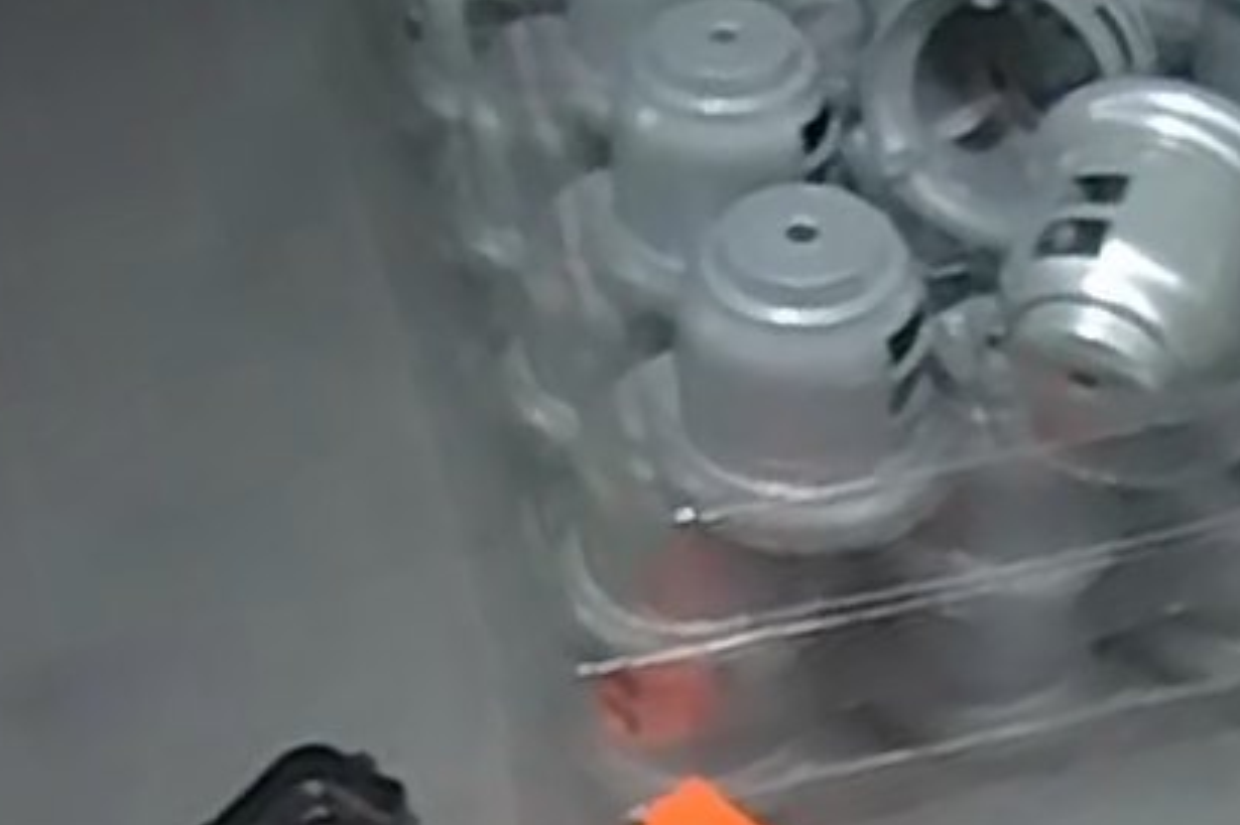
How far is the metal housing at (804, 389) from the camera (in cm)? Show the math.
Edge pixels: (804, 181), (804, 553)
True size ≈ 11.2 cm
Apparent size = 553 - 181 = 372 px
Focal length ≈ 2200 px
Depth = focal length × true size / apparent size = 2200 × 11.2 / 372 = 66.2 cm
